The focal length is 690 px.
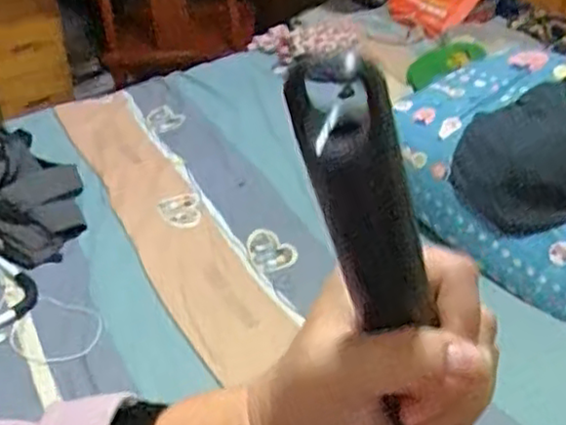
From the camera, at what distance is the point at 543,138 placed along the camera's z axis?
1305 millimetres

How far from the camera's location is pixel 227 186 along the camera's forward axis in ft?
5.491

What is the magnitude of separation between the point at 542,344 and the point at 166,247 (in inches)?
31.07

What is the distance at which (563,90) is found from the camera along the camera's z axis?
4.301 feet

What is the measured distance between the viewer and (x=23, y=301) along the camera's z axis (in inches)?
52.51

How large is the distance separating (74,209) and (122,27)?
128.4 centimetres

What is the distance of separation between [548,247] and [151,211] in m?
0.868

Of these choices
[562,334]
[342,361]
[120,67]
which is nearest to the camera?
[342,361]

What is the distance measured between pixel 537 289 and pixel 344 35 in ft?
3.881

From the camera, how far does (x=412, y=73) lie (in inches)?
76.08

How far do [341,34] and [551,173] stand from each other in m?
1.071

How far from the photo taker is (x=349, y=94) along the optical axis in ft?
6.587

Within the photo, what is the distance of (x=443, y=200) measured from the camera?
4.555ft

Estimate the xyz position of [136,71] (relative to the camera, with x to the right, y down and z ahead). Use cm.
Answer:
(-55.6, -53.2, 262.6)

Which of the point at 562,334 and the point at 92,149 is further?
the point at 92,149

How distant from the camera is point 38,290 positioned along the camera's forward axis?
138.1 cm

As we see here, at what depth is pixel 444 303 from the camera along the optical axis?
249mm

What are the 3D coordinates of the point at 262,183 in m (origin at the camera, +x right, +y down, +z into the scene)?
(-0.050, -0.070, 1.642)

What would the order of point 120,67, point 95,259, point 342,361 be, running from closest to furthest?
1. point 342,361
2. point 95,259
3. point 120,67

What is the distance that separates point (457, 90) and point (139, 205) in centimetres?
78.0

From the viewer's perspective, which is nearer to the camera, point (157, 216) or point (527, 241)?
point (527, 241)

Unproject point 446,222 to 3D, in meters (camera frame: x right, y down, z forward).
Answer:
(0.334, 0.020, 1.393)

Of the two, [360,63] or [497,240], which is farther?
[360,63]
